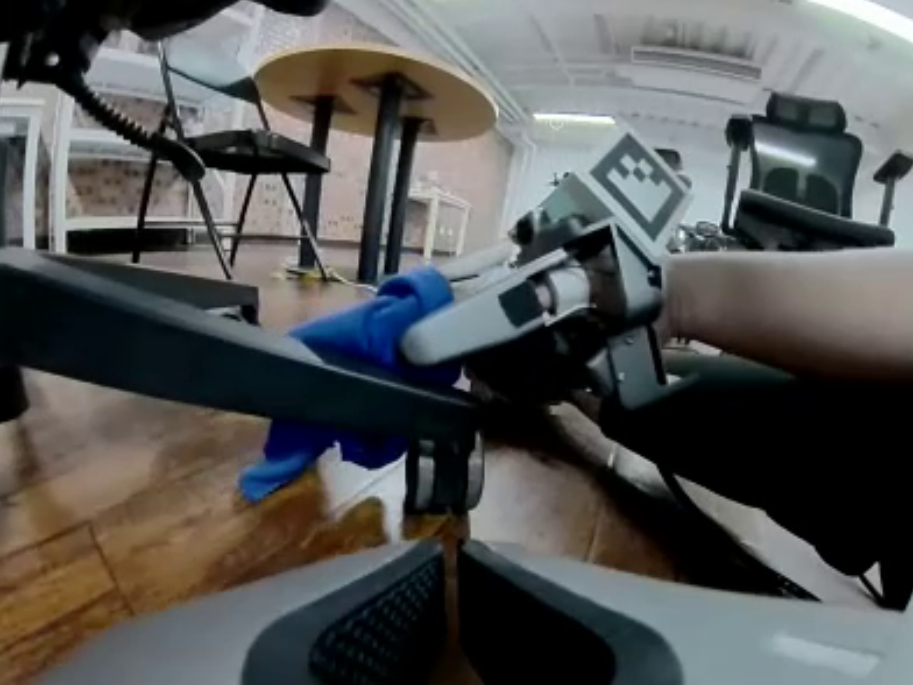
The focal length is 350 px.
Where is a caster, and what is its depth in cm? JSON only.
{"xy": [443, 478], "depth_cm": 22.4}
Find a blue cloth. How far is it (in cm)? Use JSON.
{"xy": [366, 332], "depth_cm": 18.7}
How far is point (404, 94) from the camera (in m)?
1.104
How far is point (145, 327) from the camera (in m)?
0.130
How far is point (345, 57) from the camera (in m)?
0.847
